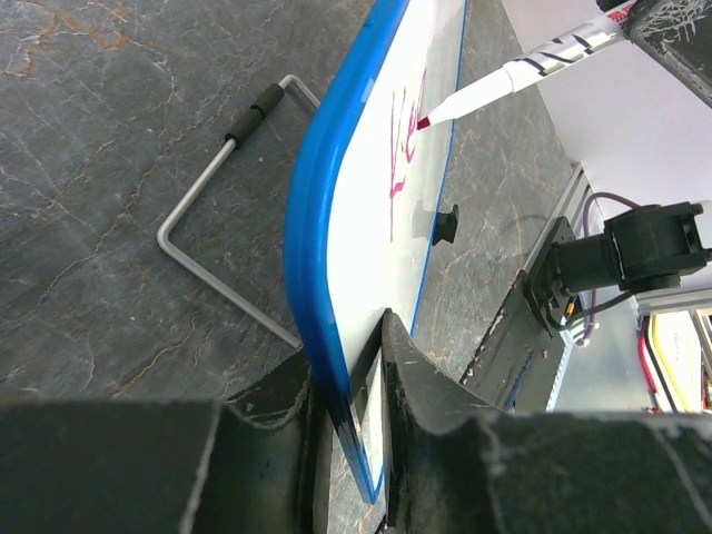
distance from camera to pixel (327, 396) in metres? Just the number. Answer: 0.091
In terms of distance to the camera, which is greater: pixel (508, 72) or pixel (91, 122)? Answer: pixel (91, 122)
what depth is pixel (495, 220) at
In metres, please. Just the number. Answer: 0.464
